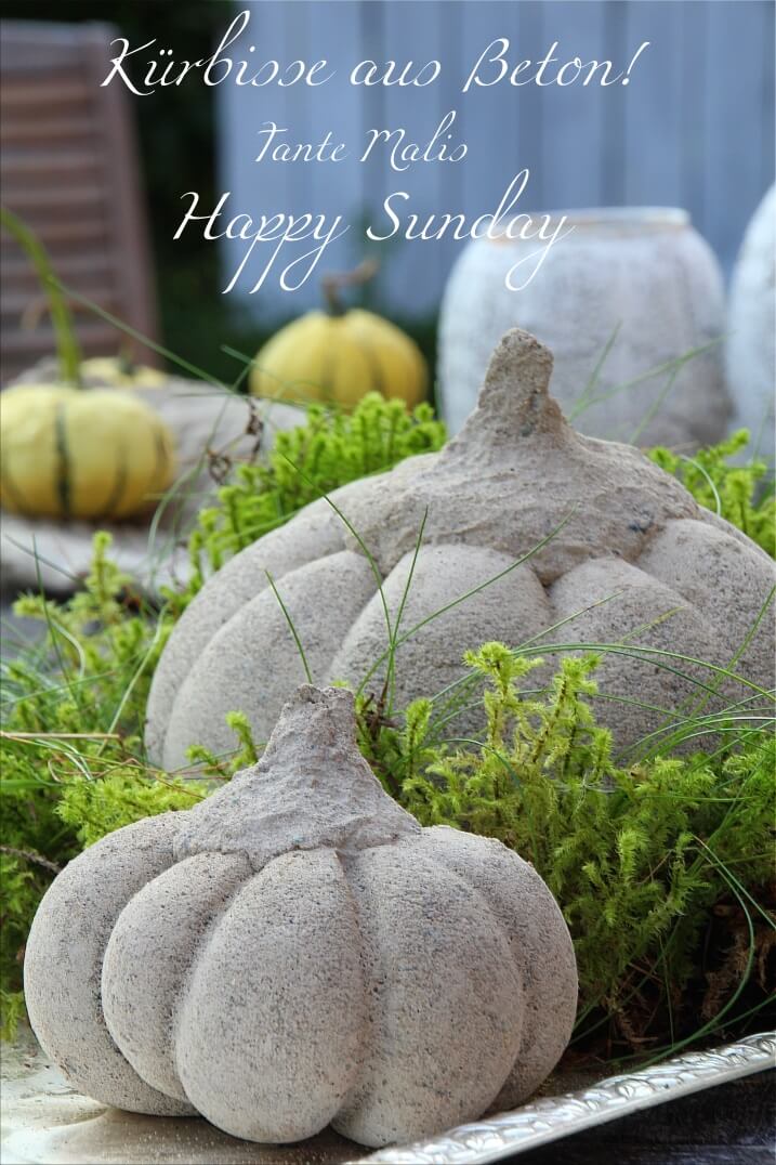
distance from camera to the spot at [496, 607]? Answer: Maybe 57.9 cm.
distance from camera to the white ceramic vase at [597, 312]? Answer: Maybe 86.5 cm.
distance from camera to the yellow pumpkin at [339, 362]? Answer: Maybe 136.8 cm.
distance from camera to the spot at [126, 920]? Answer: Maybe 50.2 cm.
distance from camera to the spot at [196, 345]? Answer: Maybe 190.8 cm.
distance from camera to the spot at [597, 120]? Answer: Maybe 184.1 cm.
